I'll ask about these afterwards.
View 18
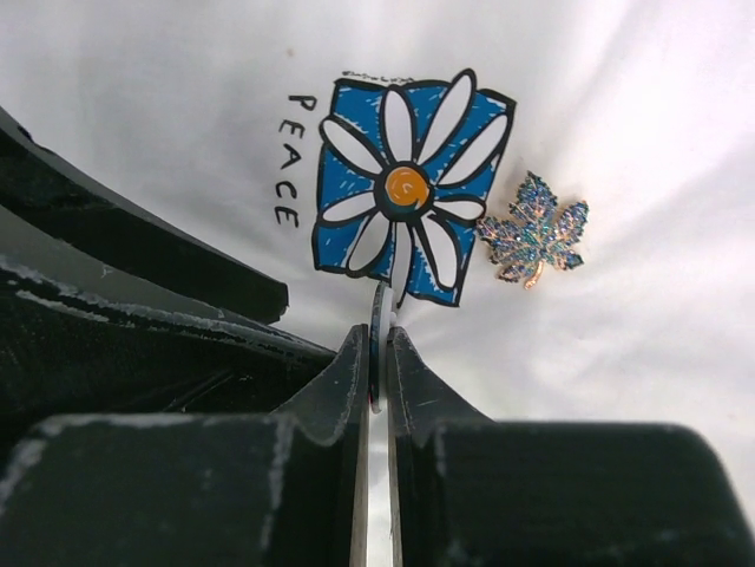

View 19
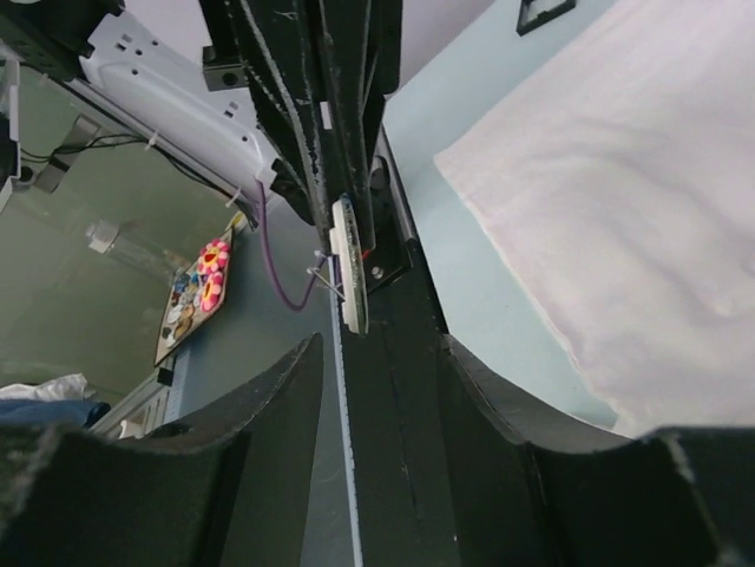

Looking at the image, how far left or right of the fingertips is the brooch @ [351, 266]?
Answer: Should be 8 millimeters left.
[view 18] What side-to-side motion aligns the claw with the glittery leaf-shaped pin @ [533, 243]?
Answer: Something like 56 millimeters right.
